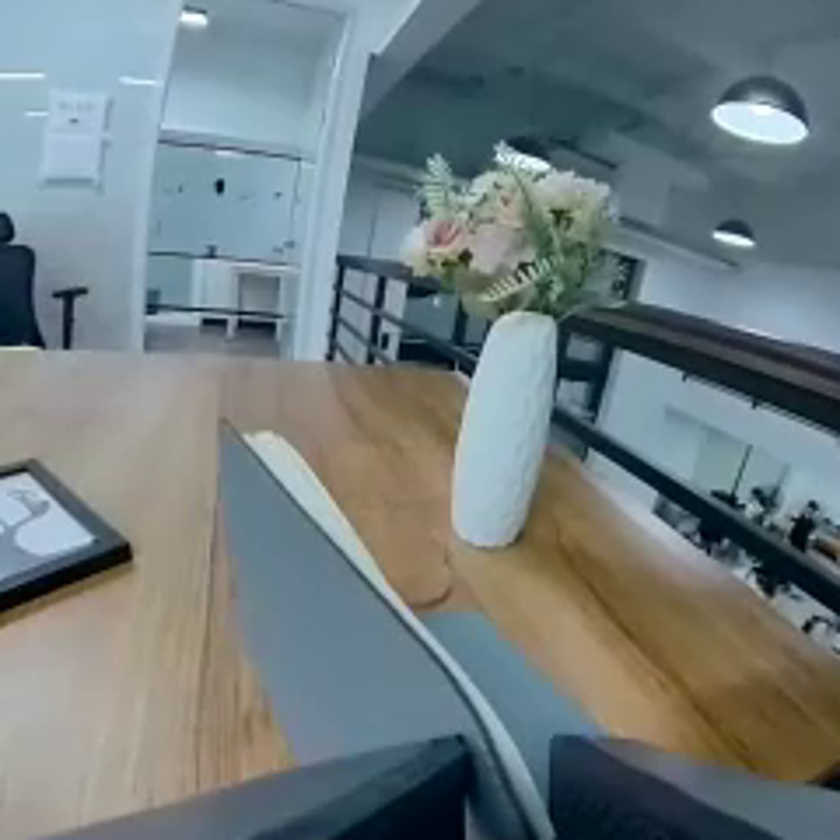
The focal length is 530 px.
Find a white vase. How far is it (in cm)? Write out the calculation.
Location: (505, 432)
Edges: (460, 421), (546, 438)
Apparent span = √((546 - 460)² + (438 - 421)²) = 88 px
Actual span ≈ 7.2 cm
Depth = focal length × actual span / apparent span = 530 × 7.2 / 88 = 43.4 cm
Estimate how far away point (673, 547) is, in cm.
54.9
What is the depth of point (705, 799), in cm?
7.5
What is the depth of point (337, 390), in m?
0.853
